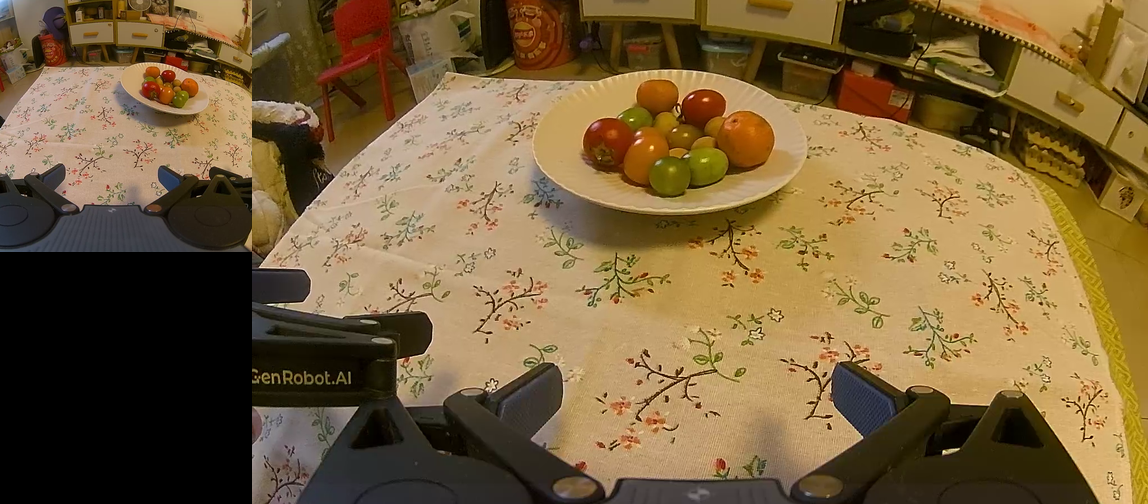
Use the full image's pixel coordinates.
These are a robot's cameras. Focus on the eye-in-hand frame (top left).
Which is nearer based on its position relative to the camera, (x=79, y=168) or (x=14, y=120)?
(x=79, y=168)

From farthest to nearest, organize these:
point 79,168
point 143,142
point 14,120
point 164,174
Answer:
point 14,120, point 143,142, point 79,168, point 164,174

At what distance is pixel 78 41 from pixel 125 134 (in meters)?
1.129

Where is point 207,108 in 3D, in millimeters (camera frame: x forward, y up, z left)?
(326, 46, -210)

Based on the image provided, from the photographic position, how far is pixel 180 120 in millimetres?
288

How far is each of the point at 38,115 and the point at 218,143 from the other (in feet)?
1.313

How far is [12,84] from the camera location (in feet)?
3.403

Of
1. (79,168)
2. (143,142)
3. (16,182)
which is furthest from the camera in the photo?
(143,142)

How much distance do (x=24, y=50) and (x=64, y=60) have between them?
0.498 m

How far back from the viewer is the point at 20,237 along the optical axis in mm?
30

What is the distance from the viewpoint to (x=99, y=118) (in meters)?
0.290

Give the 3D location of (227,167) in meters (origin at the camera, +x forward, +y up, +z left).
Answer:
(0.217, -0.075, -0.196)

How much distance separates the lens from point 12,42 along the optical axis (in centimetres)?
95.9

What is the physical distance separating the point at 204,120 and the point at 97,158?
24.4cm

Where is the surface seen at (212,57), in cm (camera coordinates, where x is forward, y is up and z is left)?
(99.8, 60.6, -77.3)

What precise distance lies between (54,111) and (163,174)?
0.897ft

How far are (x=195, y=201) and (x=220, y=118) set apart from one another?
0.319 meters

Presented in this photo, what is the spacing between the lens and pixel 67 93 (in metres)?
0.339

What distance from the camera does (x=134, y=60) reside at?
119.3 centimetres

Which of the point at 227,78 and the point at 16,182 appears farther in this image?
the point at 227,78

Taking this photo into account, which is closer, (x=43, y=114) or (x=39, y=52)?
(x=43, y=114)

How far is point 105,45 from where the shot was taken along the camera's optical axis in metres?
1.106

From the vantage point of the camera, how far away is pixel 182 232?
0.136 ft
